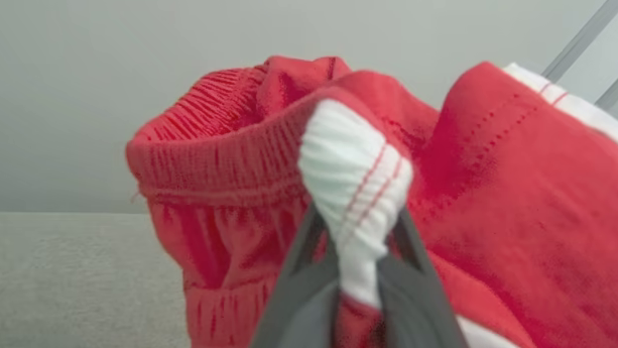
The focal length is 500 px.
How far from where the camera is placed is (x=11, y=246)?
33.3 cm

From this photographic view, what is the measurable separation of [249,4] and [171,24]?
0.094m

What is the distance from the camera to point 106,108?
2.032ft

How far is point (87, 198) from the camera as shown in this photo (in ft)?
2.315

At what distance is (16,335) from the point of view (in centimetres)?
28.3

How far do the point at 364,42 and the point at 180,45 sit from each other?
0.271 metres

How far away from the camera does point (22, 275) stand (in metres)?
0.317

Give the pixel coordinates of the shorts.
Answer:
(531, 241)

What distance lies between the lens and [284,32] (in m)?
0.657

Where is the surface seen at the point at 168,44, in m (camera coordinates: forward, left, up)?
(0.596, 0.163, 0.151)

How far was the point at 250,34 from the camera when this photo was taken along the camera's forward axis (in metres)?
0.635

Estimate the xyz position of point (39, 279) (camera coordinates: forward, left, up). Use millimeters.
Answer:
(321, 164, -65)

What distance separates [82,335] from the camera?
0.303 meters
